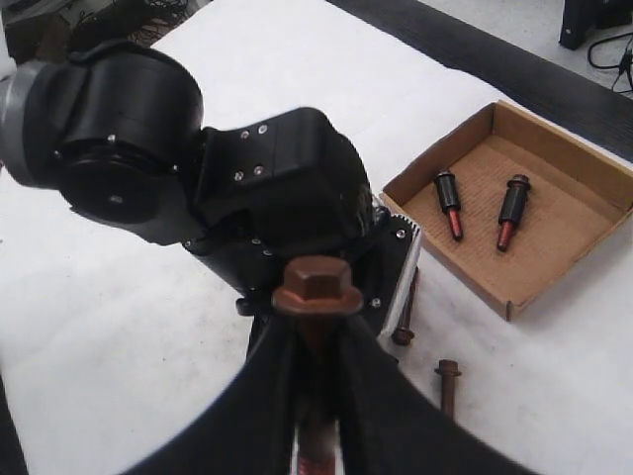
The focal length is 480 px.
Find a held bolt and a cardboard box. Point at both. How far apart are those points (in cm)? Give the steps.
Held bolt: pixel (316, 289), depth ≈ 10.7 cm
Cardboard box: pixel (445, 255), depth ≈ 40.8 cm
Difference across the image ≈ 11.0 cm
Depth difference = 40.8 - 10.7 = 30.1 cm
Distance = sqrt(difference across the image^2 + depth difference^2) = sqrt(11.0^2 + 30.1^2) = 32.0 cm
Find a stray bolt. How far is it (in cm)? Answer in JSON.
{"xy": [447, 387], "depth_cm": 37.6}
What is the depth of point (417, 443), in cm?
6.7
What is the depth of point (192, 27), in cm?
78.2
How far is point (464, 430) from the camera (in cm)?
7.2
